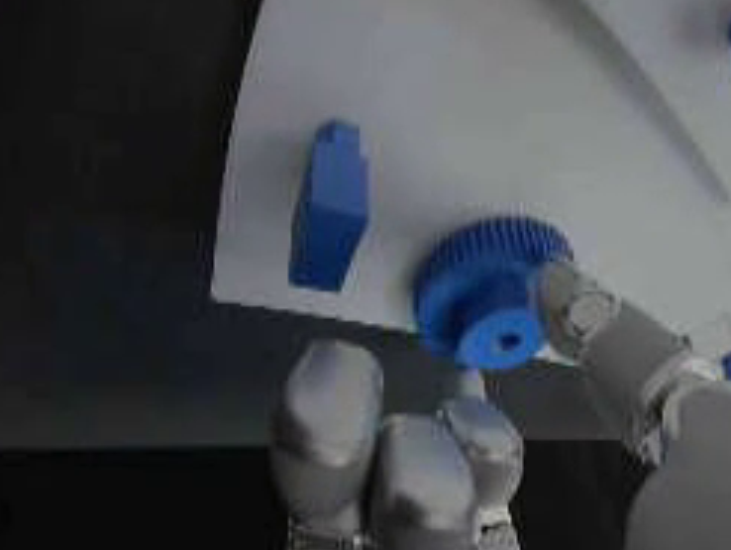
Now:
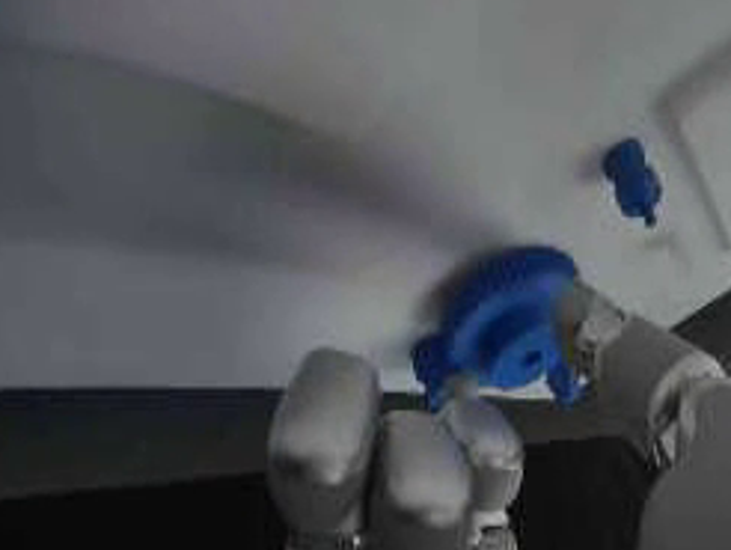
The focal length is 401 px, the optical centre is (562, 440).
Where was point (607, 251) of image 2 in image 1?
out of view
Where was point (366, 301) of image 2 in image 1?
[665, 308]
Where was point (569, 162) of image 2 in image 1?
out of view
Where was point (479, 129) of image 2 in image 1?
out of view
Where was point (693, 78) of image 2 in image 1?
out of view
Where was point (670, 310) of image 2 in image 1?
out of view
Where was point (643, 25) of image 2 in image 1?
out of view
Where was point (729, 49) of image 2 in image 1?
out of view
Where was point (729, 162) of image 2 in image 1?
out of view
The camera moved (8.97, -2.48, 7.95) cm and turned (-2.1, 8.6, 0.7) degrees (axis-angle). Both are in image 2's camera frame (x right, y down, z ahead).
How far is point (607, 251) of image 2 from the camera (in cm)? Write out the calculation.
In image 1: out of view, so can't triangulate
Estimated depth: about 15.7 cm
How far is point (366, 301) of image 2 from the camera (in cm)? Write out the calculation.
In image 1: (665, 308)
Lens distortion: too large to triangulate
Estimated depth: about 12.6 cm
